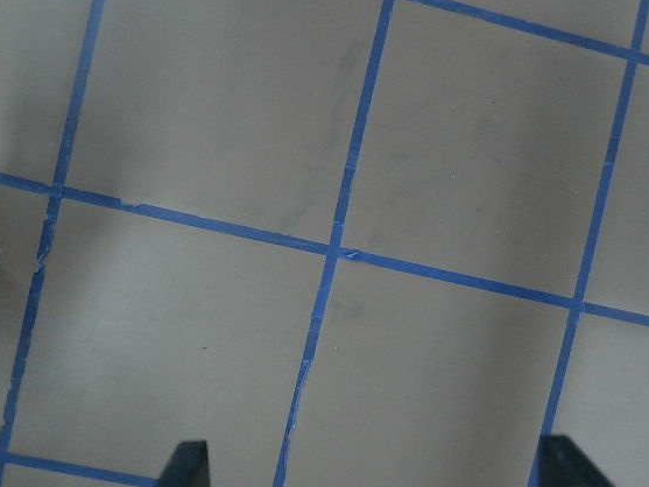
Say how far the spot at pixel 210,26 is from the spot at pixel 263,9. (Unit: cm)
approx. 4.9 cm
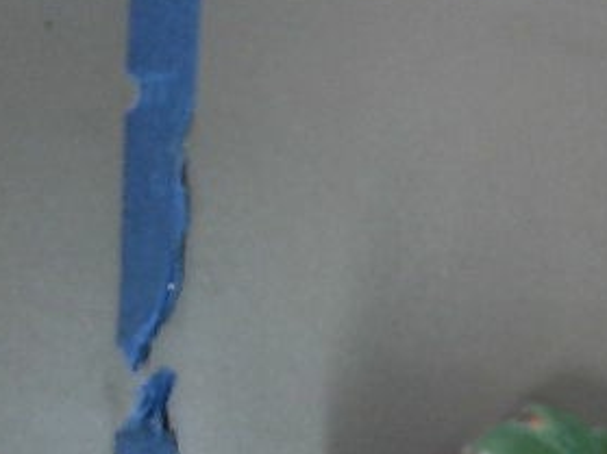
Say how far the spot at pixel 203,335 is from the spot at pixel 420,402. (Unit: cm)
approx. 3.3 cm
